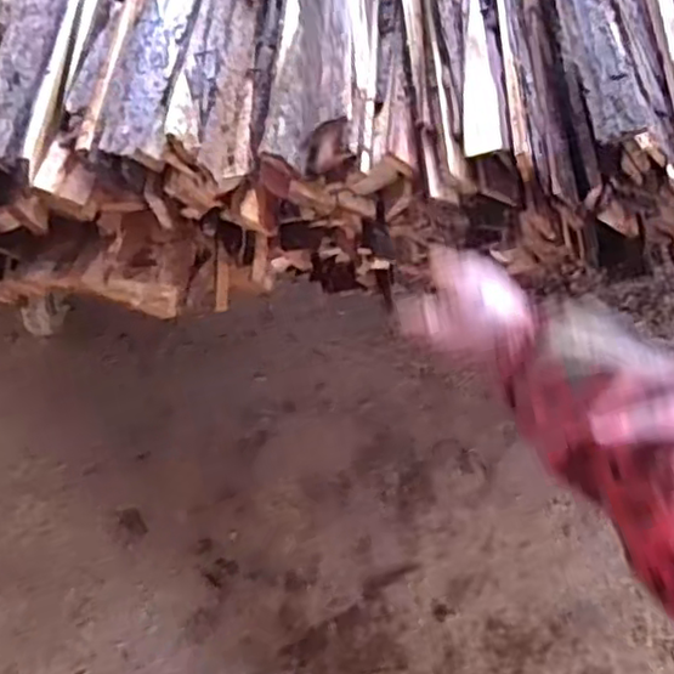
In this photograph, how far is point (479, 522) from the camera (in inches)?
58.09

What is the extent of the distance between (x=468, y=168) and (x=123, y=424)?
80.4cm

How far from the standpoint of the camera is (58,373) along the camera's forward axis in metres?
1.514

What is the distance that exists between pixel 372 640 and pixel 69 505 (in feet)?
1.864

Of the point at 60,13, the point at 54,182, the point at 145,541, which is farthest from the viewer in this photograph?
the point at 145,541

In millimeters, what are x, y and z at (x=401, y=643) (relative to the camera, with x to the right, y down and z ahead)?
(105, 491, 1296)

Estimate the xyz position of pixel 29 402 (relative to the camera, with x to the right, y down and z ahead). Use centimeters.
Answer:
(-56.6, 11.8, 148.5)

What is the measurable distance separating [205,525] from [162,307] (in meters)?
0.421

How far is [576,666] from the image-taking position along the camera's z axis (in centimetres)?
133.9

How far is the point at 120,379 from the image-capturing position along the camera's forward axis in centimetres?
153.0

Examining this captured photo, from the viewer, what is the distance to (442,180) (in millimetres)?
1114

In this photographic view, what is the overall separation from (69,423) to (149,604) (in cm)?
37.0

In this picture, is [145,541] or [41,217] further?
[145,541]

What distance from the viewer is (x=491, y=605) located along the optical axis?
51.97 inches

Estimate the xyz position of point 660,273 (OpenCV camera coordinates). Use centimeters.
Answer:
(67.4, -13.3, 161.1)

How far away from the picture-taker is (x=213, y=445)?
58.80 inches

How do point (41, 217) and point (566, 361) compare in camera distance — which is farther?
point (41, 217)

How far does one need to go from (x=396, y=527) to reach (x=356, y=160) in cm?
65.0

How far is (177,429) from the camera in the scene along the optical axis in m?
1.505

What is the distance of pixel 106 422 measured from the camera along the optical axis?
1.490 meters

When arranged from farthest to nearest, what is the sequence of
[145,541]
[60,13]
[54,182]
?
1. [145,541]
2. [60,13]
3. [54,182]

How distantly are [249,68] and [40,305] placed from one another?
0.637 m
